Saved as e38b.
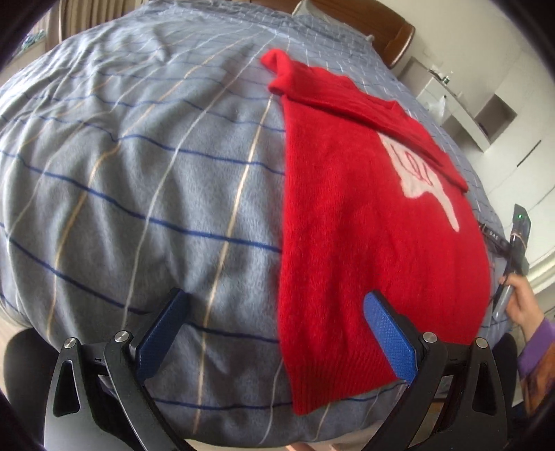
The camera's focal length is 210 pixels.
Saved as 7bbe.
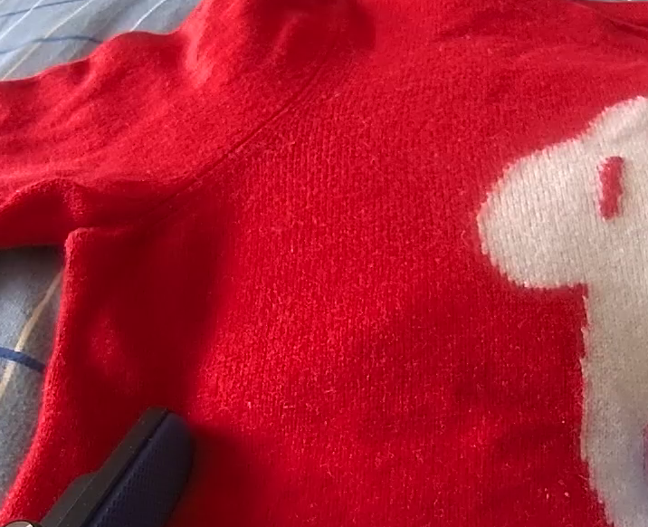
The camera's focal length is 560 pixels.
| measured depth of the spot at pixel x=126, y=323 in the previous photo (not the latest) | 8 centimeters |
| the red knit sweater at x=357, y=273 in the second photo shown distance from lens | 11 centimeters |
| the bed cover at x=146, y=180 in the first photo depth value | 10 centimeters |
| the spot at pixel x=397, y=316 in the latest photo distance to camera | 11 centimeters |
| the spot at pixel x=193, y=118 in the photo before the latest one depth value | 14 centimeters |
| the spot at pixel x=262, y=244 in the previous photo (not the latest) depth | 11 centimeters |
